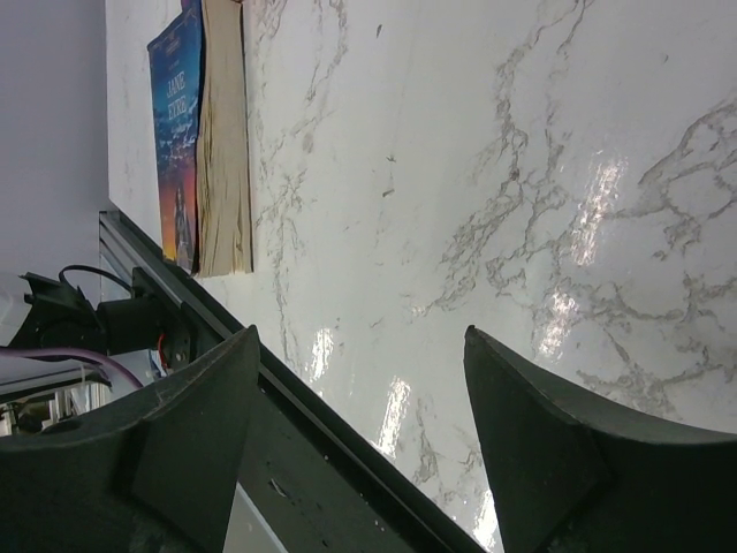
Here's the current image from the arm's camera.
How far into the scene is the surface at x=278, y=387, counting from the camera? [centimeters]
37 cm, roughly.

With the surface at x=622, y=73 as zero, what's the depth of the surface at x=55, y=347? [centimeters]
Looks like 28 cm.

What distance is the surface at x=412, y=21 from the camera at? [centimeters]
The surface at x=412, y=21 sits about 23 cm away.

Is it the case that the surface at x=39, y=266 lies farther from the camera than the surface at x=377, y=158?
Yes

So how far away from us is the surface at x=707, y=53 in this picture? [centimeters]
That's 14 cm.

